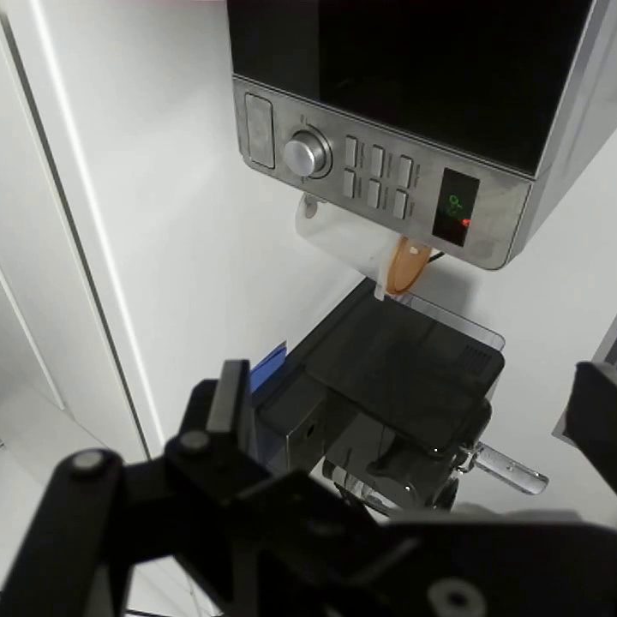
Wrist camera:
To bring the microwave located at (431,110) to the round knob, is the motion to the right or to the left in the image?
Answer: left
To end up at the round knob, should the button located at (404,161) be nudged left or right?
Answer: left
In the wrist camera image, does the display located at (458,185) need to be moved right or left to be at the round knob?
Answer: left
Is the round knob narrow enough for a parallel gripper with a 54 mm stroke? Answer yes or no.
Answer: Yes
